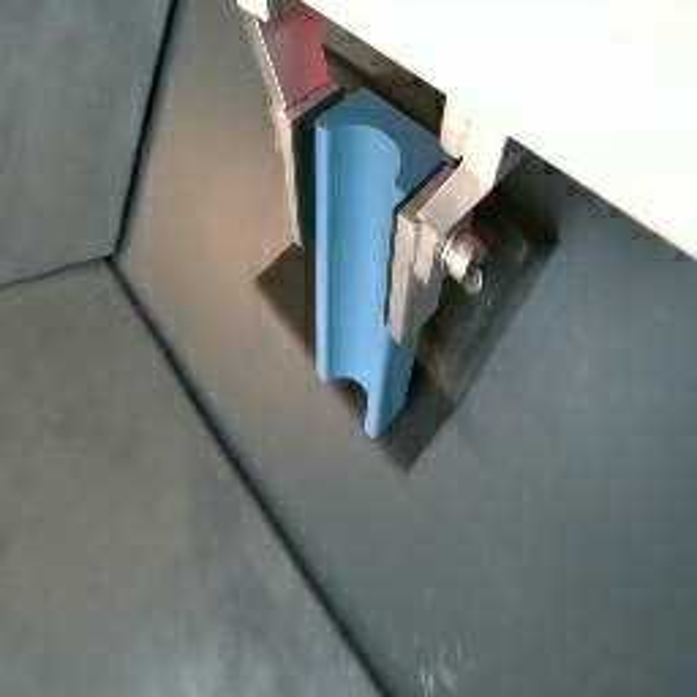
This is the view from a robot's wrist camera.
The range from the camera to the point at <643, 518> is 19cm.
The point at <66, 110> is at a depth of 33cm.
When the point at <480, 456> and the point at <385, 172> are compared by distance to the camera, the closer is the point at <385, 172>.
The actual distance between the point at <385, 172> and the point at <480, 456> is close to 14cm.
